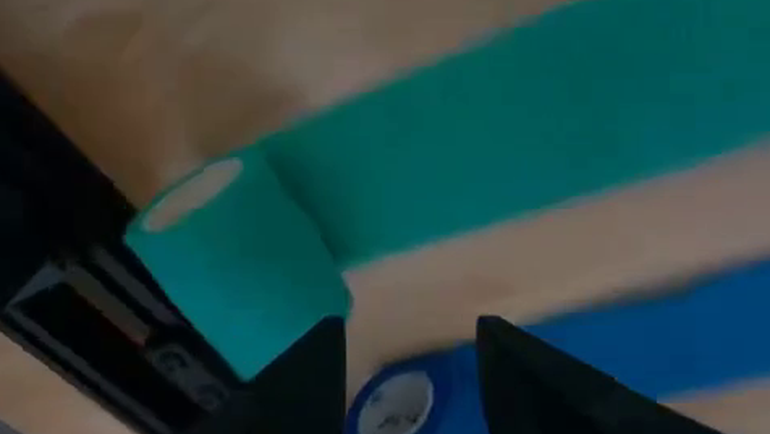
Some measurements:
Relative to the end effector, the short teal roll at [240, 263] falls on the left.
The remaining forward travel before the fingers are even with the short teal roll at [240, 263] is 0.023 metres.
